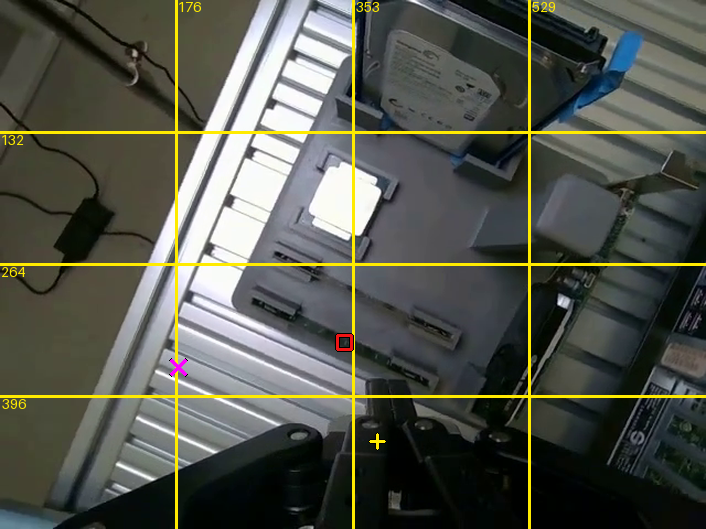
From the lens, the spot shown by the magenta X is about thirteen inches away.
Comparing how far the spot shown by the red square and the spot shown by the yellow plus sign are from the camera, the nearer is the spot shown by the yellow plus sign.
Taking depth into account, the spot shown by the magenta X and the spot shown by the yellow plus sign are eleven inches apart.
